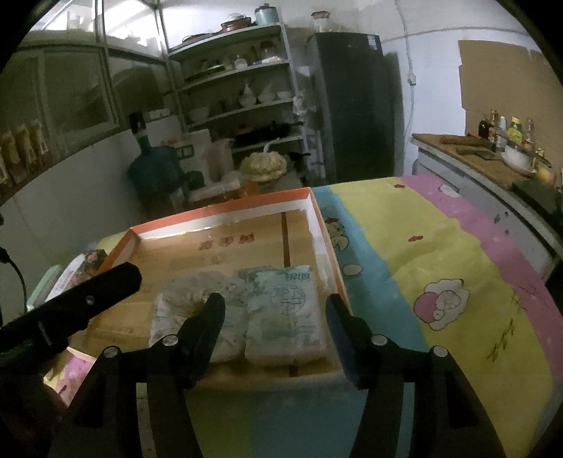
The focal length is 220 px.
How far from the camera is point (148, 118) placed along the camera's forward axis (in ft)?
3.416

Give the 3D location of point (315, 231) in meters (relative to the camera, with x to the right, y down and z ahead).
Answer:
(0.043, -0.011, 0.239)

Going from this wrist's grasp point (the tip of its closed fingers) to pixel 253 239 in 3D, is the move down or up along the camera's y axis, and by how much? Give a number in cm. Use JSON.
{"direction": "up", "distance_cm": 3.9}

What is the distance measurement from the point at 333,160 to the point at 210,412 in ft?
6.151

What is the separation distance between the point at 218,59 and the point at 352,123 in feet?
4.492

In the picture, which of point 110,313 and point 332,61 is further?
point 332,61

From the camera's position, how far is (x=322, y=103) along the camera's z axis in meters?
1.501

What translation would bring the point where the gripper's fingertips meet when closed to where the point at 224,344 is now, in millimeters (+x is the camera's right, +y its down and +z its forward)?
(-36, 32, 3)

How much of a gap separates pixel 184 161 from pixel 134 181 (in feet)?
1.230

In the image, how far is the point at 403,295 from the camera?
0.159 metres

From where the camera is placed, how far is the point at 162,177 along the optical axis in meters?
0.854

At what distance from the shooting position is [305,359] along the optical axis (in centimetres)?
12.2

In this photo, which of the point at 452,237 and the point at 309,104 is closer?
the point at 452,237

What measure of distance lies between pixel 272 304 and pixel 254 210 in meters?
0.170

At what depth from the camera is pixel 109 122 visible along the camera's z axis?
0.768m

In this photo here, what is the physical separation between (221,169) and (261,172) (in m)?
0.348

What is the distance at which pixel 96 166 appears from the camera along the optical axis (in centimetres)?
61.6

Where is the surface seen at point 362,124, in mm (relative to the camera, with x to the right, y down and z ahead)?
(707, -956, 1505)

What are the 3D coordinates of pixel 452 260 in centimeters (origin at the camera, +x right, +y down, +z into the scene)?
(18.1, 2.0, 16.9)

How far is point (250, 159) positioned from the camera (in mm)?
1167

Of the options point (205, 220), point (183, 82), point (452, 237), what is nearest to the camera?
point (452, 237)

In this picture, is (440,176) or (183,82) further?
(183,82)

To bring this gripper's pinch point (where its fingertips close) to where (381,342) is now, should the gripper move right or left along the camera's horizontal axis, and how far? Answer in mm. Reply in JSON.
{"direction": "right", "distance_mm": 41}

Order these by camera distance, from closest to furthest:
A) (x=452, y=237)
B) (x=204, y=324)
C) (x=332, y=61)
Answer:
(x=204, y=324) < (x=452, y=237) < (x=332, y=61)

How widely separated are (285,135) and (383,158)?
2.978 ft

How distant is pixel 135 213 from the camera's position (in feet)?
2.890

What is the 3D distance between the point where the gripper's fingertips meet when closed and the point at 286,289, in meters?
0.029
